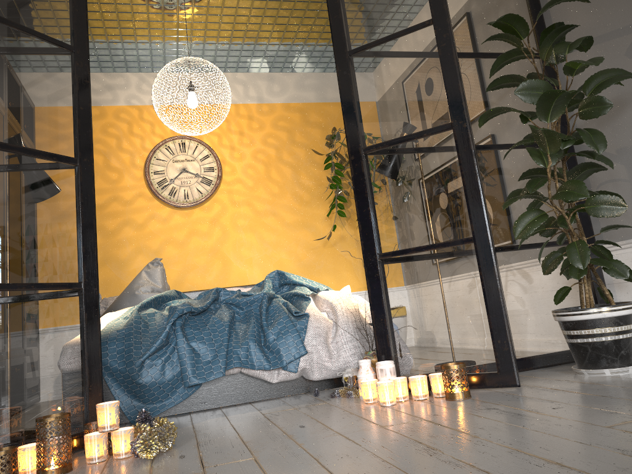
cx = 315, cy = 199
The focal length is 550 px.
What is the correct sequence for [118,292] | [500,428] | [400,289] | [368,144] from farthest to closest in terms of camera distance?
1. [118,292]
2. [368,144]
3. [400,289]
4. [500,428]

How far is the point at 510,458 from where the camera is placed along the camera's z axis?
1.38m

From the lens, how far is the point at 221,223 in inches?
208

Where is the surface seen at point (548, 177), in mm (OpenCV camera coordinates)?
(1023, -98, 2405)

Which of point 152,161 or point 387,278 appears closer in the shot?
point 387,278

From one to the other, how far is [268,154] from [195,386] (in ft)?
10.3

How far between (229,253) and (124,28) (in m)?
2.20

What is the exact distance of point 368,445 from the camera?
1.69 meters

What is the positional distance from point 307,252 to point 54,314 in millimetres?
3374

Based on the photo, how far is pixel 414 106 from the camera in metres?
2.72

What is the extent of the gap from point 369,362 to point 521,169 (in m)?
1.42

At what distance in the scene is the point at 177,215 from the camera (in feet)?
17.0

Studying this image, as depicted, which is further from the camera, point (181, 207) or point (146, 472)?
point (181, 207)

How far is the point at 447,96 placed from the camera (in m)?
2.63

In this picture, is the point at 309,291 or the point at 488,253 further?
the point at 309,291

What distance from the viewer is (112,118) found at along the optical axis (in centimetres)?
525

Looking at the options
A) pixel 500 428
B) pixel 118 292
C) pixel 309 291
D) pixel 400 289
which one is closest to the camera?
pixel 500 428

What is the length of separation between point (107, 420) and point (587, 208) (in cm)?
215

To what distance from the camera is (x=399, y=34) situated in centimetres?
281

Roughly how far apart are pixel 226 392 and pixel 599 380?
179 centimetres

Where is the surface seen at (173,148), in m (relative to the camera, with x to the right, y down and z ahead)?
(-1.38, -0.50, 5.29)

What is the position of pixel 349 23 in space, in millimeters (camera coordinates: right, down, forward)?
(183, -959, 2977)

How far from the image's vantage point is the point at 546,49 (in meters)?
2.67
